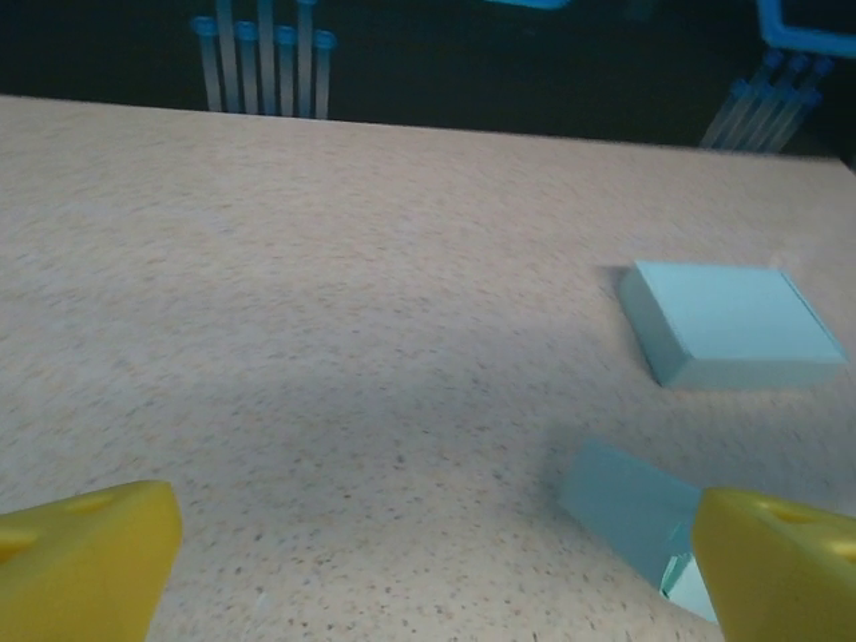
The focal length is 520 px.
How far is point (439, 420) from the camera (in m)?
0.358
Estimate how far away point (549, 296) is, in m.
0.457
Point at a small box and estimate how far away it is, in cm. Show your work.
Location: (714, 327)
Endpoints: (632, 324), (827, 329)
Span in pixels = √((827 - 632)² + (329 - 324)²) = 195 px
Actual span ≈ 16.1 cm
Depth = focal length · actual span / span in pixels = 520 · 16.1 / 195 = 42.9 cm
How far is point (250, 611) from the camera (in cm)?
26.6
